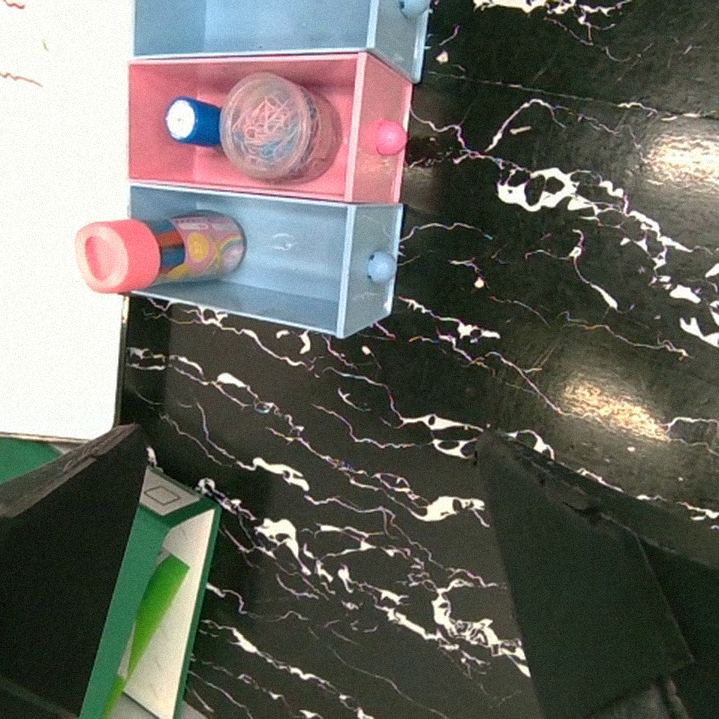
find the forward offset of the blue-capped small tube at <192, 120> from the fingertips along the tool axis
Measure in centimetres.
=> 26.3
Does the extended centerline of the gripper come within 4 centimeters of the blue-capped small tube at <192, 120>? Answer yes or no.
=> no
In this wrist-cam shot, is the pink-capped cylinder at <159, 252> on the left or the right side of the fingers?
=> left
